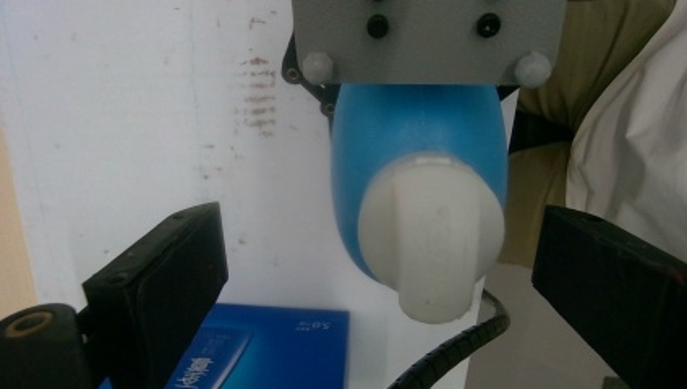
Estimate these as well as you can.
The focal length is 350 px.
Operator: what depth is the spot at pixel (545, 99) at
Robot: 44.6 centimeters.
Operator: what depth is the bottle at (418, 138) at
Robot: 8.1 centimeters.
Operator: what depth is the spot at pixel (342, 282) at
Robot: 37.7 centimeters.
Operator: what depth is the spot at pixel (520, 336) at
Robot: 111.7 centimeters.
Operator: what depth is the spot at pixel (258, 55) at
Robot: 32.3 centimeters.
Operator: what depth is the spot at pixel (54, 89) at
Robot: 34.3 centimeters.
